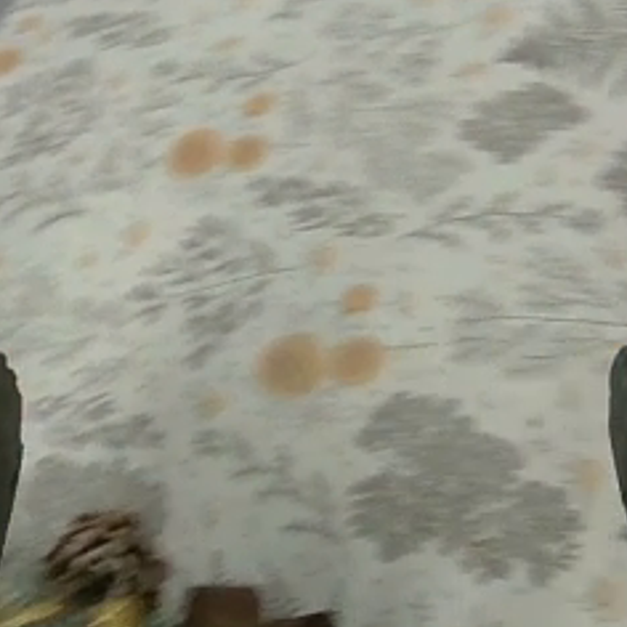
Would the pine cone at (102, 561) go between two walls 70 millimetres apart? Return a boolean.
True
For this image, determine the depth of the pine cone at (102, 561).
31.2 centimetres
